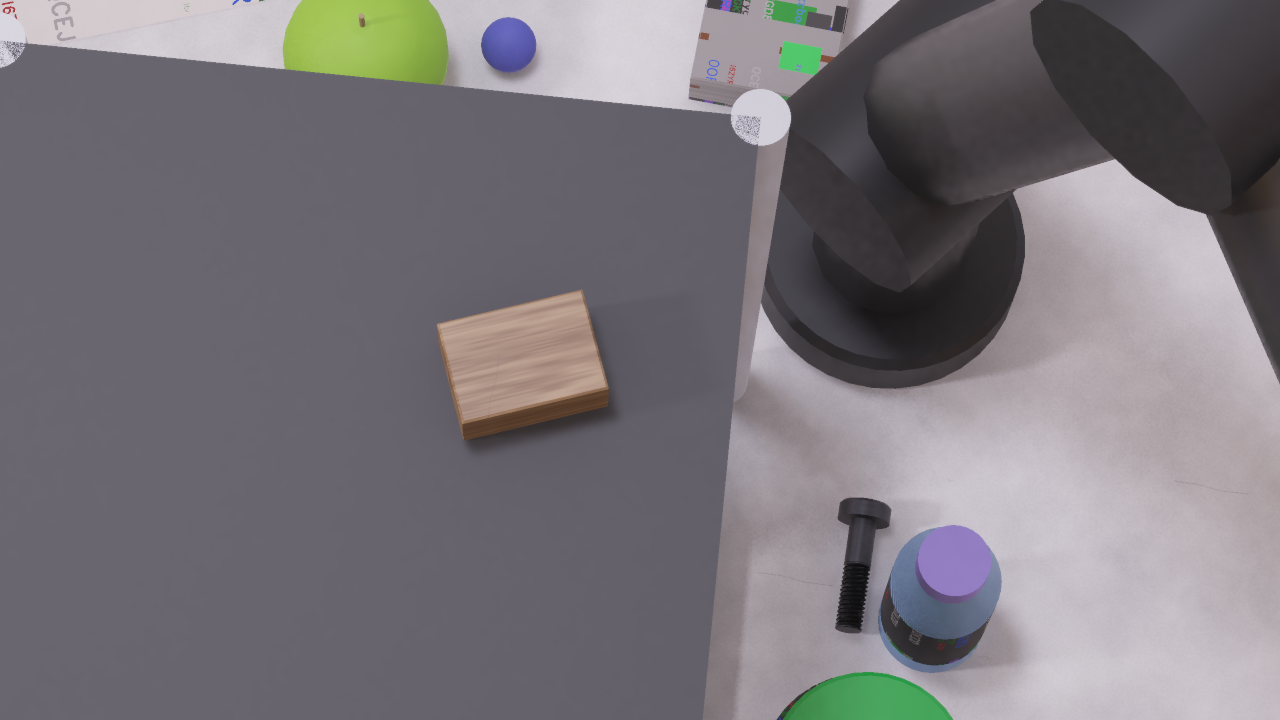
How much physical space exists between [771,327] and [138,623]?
0.461 metres

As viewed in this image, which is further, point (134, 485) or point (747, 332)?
point (747, 332)

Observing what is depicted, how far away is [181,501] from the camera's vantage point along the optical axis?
1.388 meters

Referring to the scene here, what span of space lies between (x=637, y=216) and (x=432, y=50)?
337 mm

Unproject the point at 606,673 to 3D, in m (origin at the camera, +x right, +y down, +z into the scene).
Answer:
(-0.012, 0.109, 1.373)

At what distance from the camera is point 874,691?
5.242 ft

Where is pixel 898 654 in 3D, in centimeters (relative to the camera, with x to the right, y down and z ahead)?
(11.1, 12.7, 170.5)

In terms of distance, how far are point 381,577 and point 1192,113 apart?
0.338 meters

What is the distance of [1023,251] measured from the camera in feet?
5.702

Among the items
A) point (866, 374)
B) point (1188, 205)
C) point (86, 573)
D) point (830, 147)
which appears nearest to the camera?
point (1188, 205)

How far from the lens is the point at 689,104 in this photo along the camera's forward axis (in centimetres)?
178.9

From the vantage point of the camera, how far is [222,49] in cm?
179.2

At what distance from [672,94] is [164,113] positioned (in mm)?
406

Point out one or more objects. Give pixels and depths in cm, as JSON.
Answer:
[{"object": "bolt", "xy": [858, 557], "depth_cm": 171.0}, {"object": "block", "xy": [523, 365], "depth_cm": 138.2}]

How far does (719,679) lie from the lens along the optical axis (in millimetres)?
1711

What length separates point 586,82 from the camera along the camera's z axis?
179.1cm

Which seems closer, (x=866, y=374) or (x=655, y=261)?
(x=655, y=261)

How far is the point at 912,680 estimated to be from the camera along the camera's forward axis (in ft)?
5.618
